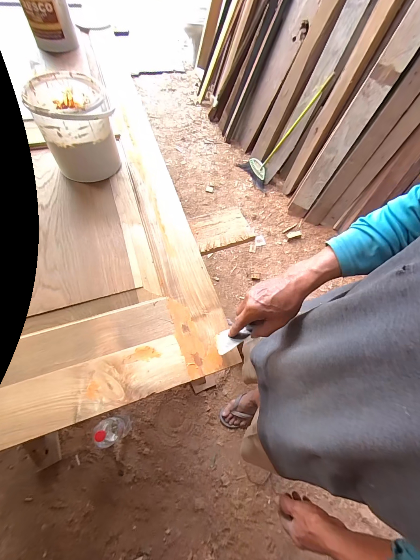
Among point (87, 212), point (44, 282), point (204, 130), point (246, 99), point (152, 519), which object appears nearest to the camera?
point (44, 282)

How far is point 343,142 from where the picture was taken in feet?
4.479

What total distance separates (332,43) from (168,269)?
1666mm

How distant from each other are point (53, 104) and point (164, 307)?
631mm

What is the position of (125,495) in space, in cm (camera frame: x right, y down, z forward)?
(-32.9, 84.0, 93.3)

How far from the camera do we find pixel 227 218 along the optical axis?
0.709m

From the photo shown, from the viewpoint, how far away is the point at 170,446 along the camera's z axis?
101.4 cm

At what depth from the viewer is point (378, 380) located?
0.708 ft

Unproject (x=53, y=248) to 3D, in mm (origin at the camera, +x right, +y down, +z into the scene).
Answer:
(-382, -77, 584)

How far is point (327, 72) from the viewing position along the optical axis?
1.366 metres

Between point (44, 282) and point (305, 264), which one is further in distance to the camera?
point (44, 282)

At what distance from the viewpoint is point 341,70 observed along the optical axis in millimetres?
1314

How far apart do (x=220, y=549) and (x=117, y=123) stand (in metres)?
1.562

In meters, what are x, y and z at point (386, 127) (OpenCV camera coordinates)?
(0.931, -0.802, 1.261)

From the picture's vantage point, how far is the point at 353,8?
3.957ft

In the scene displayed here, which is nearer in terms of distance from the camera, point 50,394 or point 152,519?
point 50,394

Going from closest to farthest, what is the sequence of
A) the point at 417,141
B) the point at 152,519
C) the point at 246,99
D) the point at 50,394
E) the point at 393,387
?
the point at 393,387 < the point at 50,394 < the point at 152,519 < the point at 417,141 < the point at 246,99

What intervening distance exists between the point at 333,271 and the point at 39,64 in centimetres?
138.4

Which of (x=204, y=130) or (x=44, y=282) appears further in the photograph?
(x=204, y=130)

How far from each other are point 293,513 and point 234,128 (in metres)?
2.354

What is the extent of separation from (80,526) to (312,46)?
2567 millimetres

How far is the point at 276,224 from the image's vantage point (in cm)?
168.1

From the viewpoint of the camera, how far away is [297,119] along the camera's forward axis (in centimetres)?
151.9
